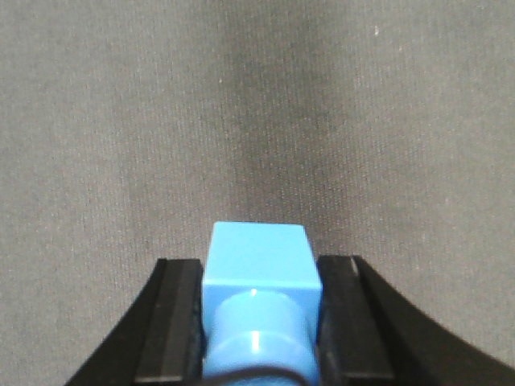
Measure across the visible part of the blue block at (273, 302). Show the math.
Real size ≈ 2.6 cm
Opposite edges: (202, 300), (319, 304)
Size in the image = sqrt((319 - 202)^2 + (304 - 300)^2) = 117 px
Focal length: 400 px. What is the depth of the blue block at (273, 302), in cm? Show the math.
Depth = focal length * real size / size in the image = 400 * 2.6 / 117 = 8.9 cm
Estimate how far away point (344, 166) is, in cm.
22.8
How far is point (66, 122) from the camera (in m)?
0.247
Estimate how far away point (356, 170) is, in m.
0.227
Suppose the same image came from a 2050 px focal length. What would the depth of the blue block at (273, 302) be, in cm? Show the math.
Depth = focal length * real size / size in the image = 2050 * 2.6 / 117 = 45.6 cm
